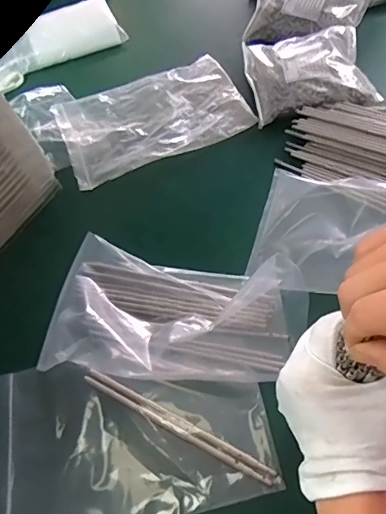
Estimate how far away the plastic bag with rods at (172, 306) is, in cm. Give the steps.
Edges: (56, 303), (300, 334)
Physical span: about 30.6 cm
Apparent span = sqrt((300 - 56)^2 + (334 - 303)^2) = 246 px
Focal length: about 460 px
Distance from the camera = focal length * physical span / apparent span = 460 * 30.6 / 246 = 57.2 cm
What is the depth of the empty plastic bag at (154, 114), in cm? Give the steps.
Edges: (67, 153), (237, 89)
Physical span: about 29.5 cm
Apparent span = sqrt((237 - 67)^2 + (153 - 89)^2) = 182 px
Distance from the camera = focal length * physical span / apparent span = 460 * 29.5 / 182 = 74.6 cm
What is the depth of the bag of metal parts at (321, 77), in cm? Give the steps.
Edges: (258, 125), (383, 99)
Physical span: about 21.0 cm
Apparent span = sqrt((383 - 258)^2 + (125 - 99)^2) = 128 px
Distance from the camera = focal length * physical span / apparent span = 460 * 21.0 / 128 = 75.5 cm
